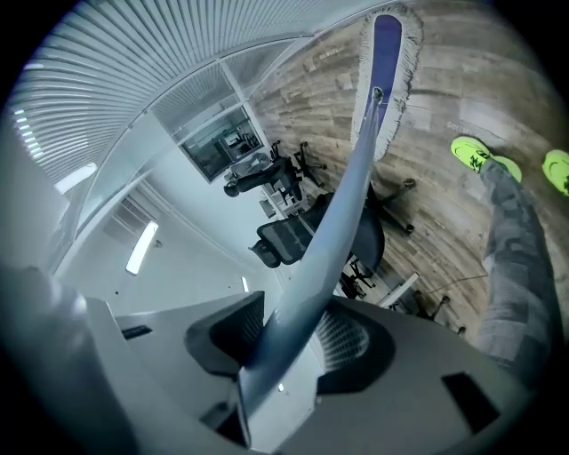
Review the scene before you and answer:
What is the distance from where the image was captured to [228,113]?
2542 mm

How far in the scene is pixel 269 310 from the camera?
14.475 ft

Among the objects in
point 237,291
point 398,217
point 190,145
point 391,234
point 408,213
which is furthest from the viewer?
point 237,291

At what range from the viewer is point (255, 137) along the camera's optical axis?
3206 millimetres

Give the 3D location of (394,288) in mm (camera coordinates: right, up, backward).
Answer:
(1599, -873, -1604)

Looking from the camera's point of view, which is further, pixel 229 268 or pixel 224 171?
pixel 229 268

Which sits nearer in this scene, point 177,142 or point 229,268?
point 177,142

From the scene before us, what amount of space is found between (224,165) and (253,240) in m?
2.702

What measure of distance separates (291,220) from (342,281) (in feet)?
6.700

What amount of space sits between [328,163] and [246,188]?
40.93 inches

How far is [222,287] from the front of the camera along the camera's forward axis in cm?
380.8

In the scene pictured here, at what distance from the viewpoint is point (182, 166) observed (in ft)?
8.411

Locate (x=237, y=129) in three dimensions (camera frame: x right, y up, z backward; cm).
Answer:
(-130.2, 264.0, -288.5)

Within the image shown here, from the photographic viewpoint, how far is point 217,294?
11.278 ft

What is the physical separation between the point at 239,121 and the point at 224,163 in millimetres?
1186

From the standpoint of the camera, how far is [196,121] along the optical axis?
2.212 m

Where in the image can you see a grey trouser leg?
(511, 267)

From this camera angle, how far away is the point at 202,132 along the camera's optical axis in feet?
8.369
